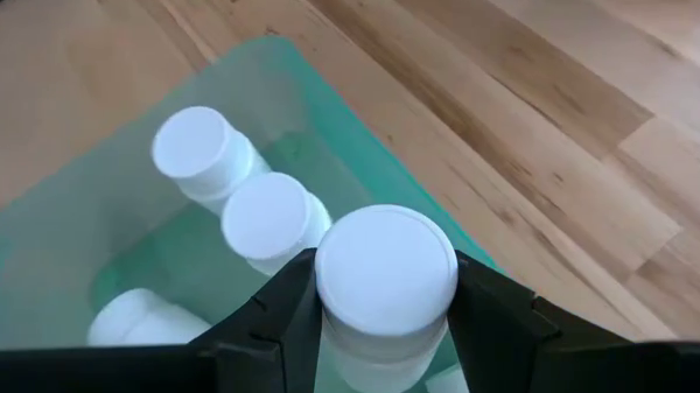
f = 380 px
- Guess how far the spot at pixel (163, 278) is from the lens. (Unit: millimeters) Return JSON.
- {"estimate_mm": 218}
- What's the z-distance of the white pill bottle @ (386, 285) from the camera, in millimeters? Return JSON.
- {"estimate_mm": 90}
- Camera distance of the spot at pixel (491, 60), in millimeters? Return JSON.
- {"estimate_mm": 239}
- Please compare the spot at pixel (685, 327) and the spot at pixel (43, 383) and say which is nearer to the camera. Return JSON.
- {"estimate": "spot at pixel (43, 383)"}
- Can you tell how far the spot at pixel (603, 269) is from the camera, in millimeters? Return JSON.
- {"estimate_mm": 183}
